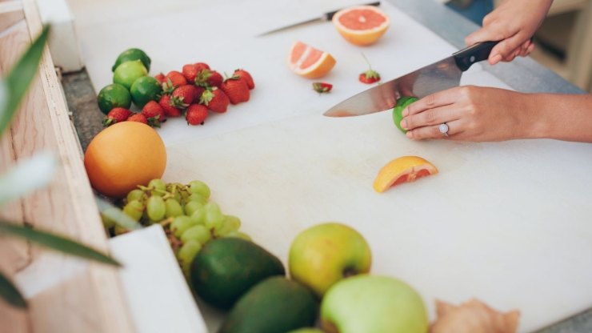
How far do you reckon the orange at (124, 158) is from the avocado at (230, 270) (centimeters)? 22.4 cm
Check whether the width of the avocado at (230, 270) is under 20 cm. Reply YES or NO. YES
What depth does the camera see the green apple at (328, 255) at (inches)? 37.6 in
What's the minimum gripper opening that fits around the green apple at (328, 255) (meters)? 0.084 m
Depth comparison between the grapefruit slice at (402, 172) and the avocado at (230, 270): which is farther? the grapefruit slice
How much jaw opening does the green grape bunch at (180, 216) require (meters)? 0.102 m
